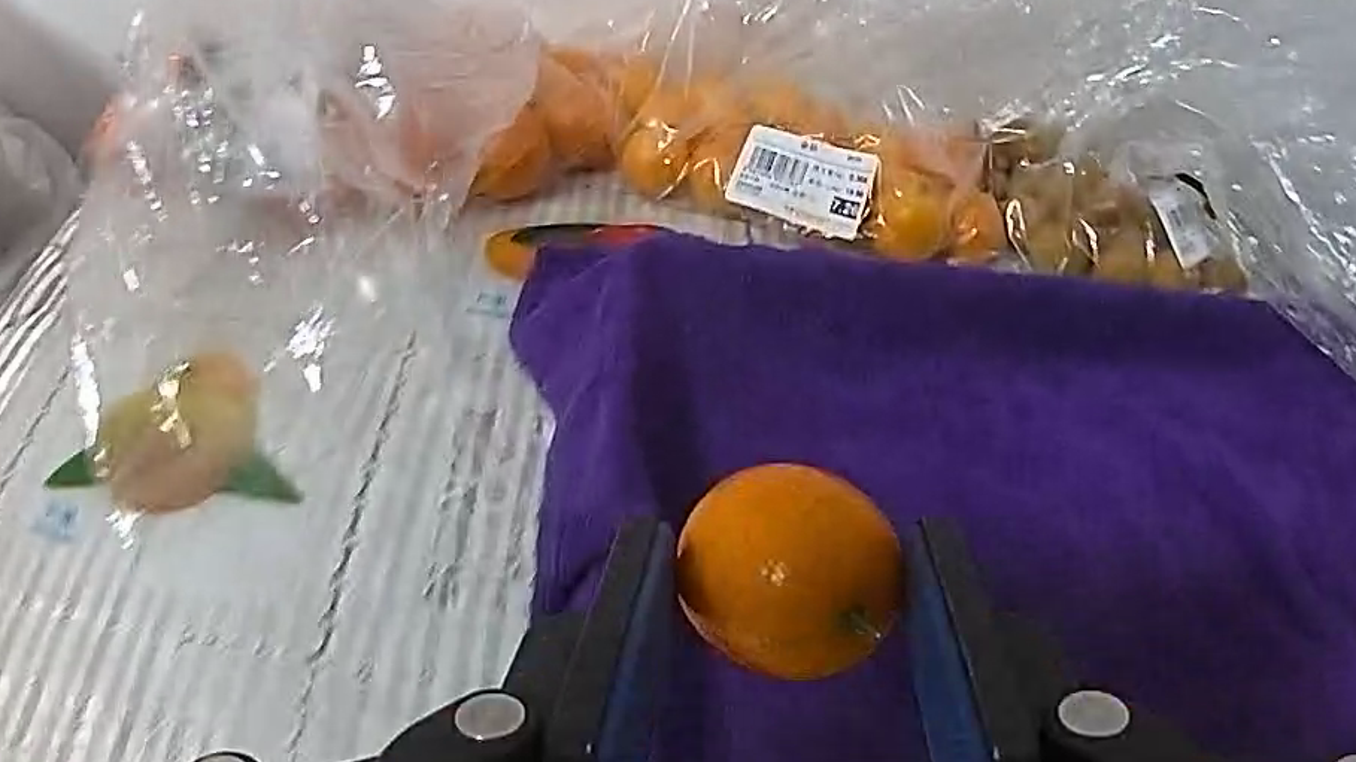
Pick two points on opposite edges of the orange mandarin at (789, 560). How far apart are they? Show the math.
True span ≈ 2.8 cm
Endpoints: (789, 465), (789, 680)
Span in the image = 680 − 465 = 215 px
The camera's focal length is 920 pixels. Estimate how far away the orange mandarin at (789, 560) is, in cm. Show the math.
Distance = focal length × true span / span in the image = 920 × 2.8 / 215 = 12.0 cm
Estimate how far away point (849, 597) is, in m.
0.110
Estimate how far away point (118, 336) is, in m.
0.223
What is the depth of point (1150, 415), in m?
0.323
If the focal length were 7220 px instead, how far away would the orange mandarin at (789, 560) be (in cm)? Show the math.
Distance = focal length × true span / span in the image = 7220 × 2.8 / 215 = 94.0 cm
